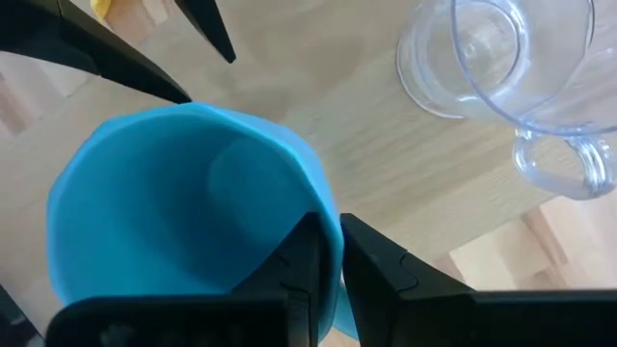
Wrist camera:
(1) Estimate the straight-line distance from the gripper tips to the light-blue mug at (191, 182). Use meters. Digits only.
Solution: 0.079
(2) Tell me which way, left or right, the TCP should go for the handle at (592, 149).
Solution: right
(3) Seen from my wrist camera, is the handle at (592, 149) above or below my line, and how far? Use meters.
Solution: up: 0.029
